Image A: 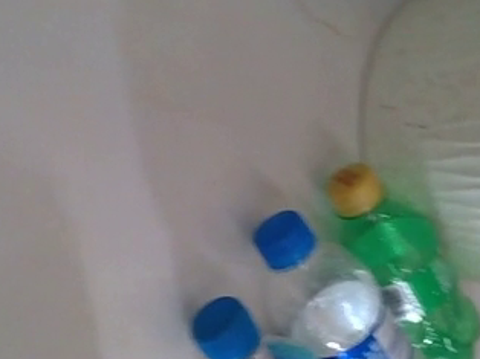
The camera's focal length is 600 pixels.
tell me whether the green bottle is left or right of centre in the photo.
Right.
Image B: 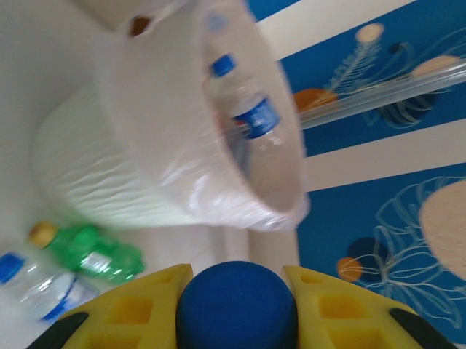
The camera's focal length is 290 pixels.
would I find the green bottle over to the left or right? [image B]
Left.
